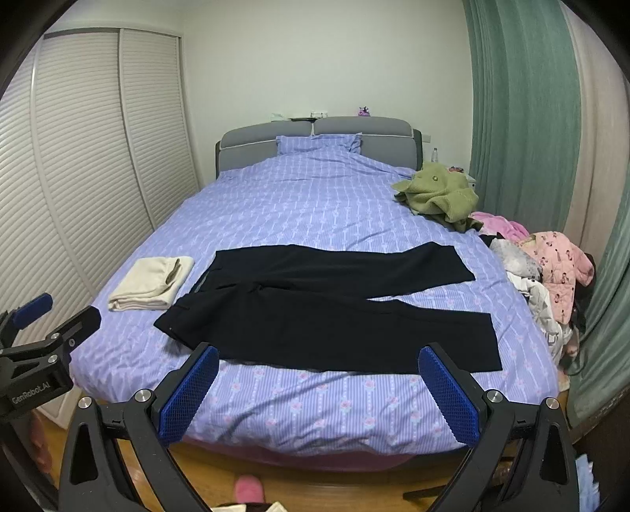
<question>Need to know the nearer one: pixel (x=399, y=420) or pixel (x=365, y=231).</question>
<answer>I'd say pixel (x=399, y=420).</answer>
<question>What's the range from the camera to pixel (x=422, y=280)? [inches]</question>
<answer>27.0 inches or so.</answer>
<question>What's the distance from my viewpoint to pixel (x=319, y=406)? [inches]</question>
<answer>Approximately 17.3 inches.</answer>
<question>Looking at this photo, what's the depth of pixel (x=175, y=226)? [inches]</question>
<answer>The camera is 44.4 inches from pixel (x=175, y=226).</answer>
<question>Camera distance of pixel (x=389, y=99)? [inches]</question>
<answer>It's about 68.6 inches away.</answer>
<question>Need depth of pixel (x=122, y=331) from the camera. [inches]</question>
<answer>Roughly 23.4 inches.</answer>
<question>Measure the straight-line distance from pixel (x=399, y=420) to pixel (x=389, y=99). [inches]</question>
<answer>92.4 inches</answer>
